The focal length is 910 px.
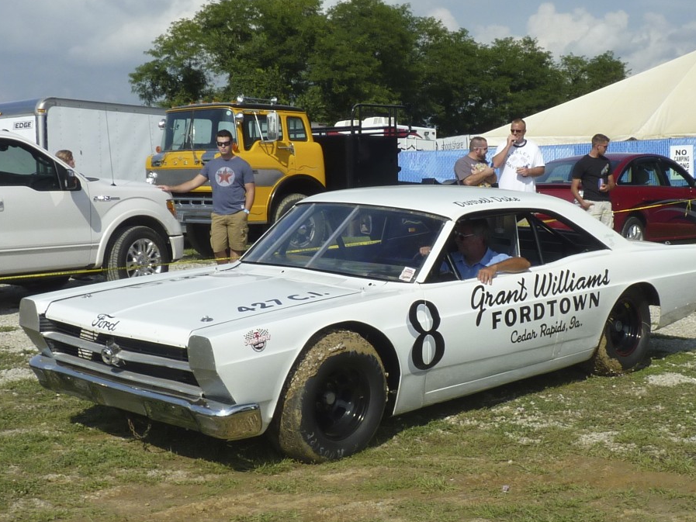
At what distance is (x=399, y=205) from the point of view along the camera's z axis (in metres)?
5.70

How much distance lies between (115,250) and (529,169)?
4.64 meters

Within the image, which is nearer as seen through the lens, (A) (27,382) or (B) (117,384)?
(B) (117,384)

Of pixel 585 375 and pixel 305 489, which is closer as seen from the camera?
pixel 305 489

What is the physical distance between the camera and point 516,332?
18.2 feet

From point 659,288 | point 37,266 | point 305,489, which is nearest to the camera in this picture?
point 305,489

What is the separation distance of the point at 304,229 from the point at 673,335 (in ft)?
13.3

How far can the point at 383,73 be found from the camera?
6300 centimetres

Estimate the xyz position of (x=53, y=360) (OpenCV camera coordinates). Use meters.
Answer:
(-1.61, 0.54, 4.99)

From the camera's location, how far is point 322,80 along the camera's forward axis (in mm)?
55786

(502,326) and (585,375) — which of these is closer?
(502,326)

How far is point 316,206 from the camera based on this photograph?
608cm

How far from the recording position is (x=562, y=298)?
590cm

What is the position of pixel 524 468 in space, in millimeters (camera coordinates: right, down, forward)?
(889, 1041, 4590)

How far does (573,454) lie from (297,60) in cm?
5412

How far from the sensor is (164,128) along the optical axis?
1459 centimetres

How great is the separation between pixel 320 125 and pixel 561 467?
1575cm

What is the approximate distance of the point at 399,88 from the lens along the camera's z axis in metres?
64.7

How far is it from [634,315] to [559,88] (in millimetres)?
72771

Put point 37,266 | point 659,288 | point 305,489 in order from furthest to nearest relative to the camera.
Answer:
1. point 37,266
2. point 659,288
3. point 305,489

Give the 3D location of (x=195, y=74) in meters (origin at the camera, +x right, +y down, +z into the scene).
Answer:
(-9.53, -11.72, 57.14)

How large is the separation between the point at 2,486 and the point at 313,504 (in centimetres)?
150

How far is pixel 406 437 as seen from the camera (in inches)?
203
